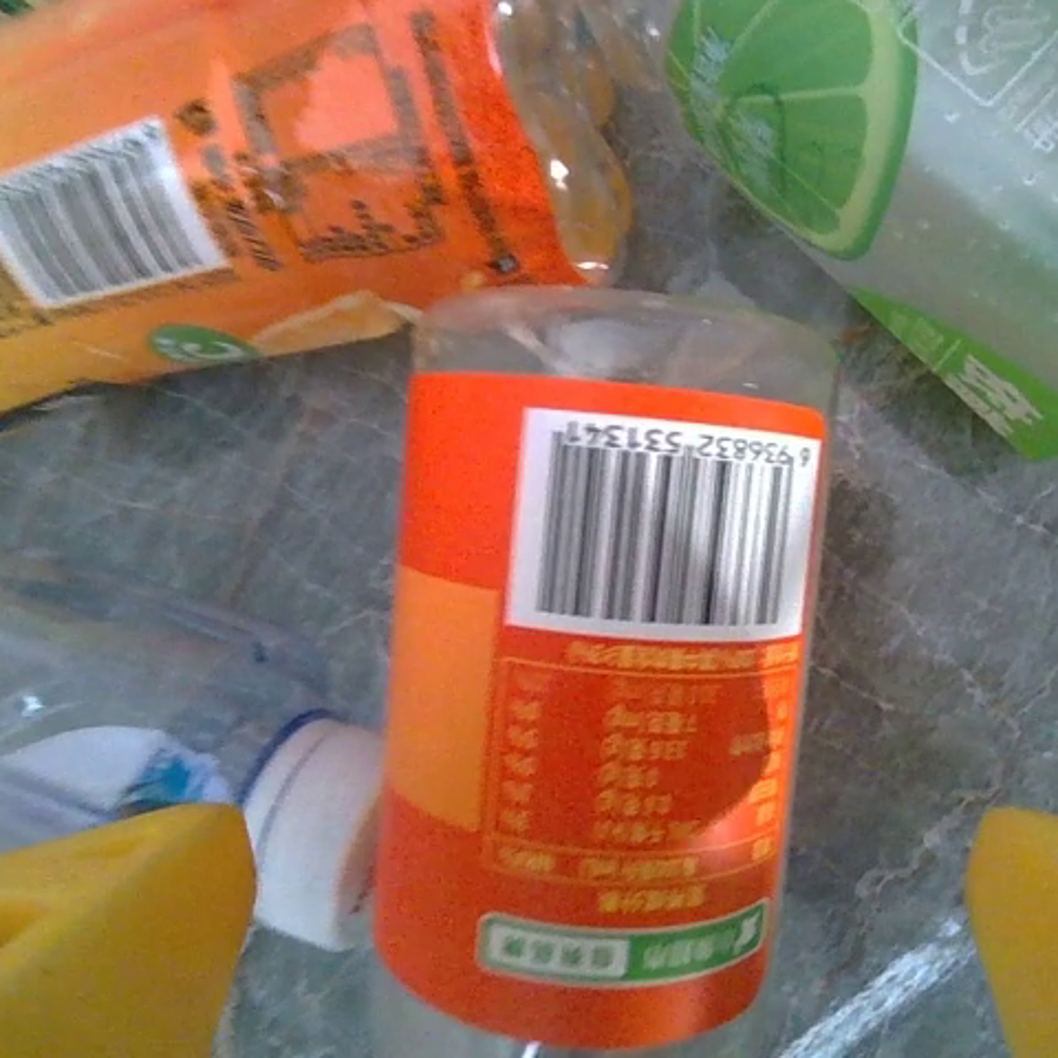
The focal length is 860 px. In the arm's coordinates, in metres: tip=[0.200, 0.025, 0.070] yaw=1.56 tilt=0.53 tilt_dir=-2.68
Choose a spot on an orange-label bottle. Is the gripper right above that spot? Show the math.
Orange-label bottle: at (600, 730)
Spot straight below the gripper: (617, 838)
Error right in the image ≈ -0.002 m
Error up in the image ≈ 0.012 m
Image right, in the arm's axes = (cos(yaw), sin(yaw)) = (cos(1.56), sin(1.56)) = (0.011, 1.000)
Image up, in the arm's axes = (-sin(yaw), cos(yaw)) = (-1.000, 0.011)
Move = error right × image right + error up × image up = -0.002 × (0.011, 1.000) + 0.012 × (-1.000, 0.011) = (-0.012, -0.002) m
Target = tip + move = (0.200, 0.025) + (-0.012, -0.002) = (0.188, 0.023) m
Length of the move = √((-0.012)² + (-0.002)²) = 0.012 m
Lined up (within 0.02 m)? 0.012 < 0.02, so yes
